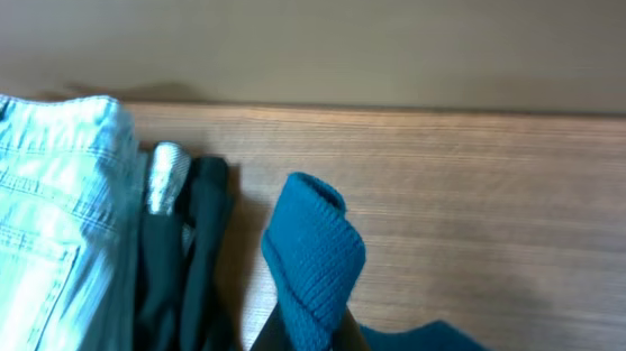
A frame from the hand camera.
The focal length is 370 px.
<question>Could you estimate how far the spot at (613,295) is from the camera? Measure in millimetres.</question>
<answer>219 mm</answer>
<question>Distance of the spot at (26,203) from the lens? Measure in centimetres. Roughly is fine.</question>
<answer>25 cm</answer>
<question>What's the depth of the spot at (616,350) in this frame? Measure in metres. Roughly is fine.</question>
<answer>0.21 m</answer>
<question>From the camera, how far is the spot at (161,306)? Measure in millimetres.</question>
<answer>232 mm</answer>
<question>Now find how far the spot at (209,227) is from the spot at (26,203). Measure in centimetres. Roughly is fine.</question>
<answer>13 cm</answer>
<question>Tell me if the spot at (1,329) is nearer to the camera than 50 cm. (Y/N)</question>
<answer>Y</answer>
